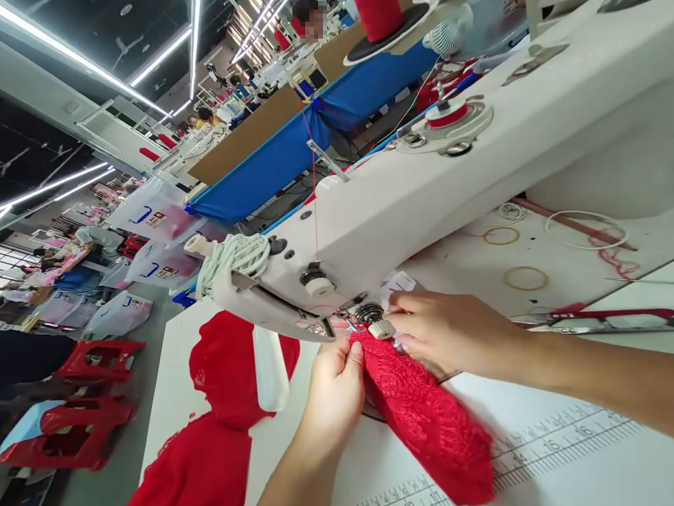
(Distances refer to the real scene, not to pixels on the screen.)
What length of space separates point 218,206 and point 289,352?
133.1 cm

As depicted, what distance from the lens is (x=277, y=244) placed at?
0.175m

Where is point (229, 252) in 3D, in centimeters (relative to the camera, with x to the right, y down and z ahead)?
(-7.2, -0.1, 16.4)

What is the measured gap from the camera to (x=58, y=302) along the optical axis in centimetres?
366.0

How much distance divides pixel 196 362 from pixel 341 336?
23.8 centimetres

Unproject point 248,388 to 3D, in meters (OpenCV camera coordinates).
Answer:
(-0.115, 0.230, 0.324)

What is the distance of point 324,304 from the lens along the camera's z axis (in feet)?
0.620

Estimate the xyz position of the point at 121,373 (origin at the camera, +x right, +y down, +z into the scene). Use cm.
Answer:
(-169.6, 125.7, 185.5)

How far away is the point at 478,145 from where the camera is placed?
145mm

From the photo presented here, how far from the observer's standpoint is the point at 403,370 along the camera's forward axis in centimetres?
26.4

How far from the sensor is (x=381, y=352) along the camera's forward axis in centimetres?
29.1

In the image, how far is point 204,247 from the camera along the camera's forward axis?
166 mm

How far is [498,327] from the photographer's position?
0.225m

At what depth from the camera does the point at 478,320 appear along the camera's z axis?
23.0 centimetres
